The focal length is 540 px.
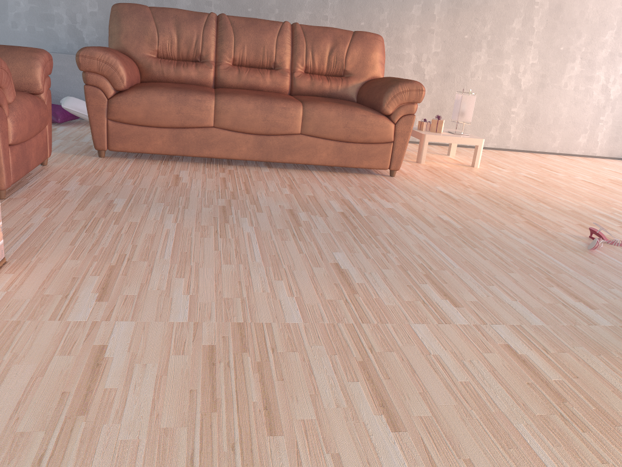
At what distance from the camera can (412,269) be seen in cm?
208

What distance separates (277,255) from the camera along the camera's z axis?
2.07 meters

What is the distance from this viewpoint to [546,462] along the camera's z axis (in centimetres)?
111

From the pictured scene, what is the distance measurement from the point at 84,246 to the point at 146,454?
1134 millimetres

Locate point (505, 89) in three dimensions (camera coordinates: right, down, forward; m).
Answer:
(1.99, -1.47, 5.49)

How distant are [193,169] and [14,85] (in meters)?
1.04

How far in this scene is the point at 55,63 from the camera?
4539mm

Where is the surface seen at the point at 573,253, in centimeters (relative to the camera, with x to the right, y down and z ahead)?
(121, 9, 249)

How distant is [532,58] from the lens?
544cm

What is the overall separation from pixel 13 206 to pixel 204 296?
117cm

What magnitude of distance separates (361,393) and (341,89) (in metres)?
3.15

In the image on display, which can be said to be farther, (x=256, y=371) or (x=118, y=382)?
(x=256, y=371)

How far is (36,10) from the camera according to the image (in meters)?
4.54

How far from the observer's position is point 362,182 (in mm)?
3489

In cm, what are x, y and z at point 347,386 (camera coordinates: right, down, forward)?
(9, 37, 129)

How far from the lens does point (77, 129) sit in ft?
13.8

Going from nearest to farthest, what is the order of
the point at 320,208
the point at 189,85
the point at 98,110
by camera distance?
1. the point at 320,208
2. the point at 98,110
3. the point at 189,85

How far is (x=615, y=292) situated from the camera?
2080 mm

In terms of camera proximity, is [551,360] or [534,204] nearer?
[551,360]

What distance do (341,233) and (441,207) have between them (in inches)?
35.8

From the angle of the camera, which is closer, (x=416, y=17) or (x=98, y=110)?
(x=98, y=110)

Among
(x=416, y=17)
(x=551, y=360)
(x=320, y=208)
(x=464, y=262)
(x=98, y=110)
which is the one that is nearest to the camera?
(x=551, y=360)

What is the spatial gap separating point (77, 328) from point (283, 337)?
0.54 m
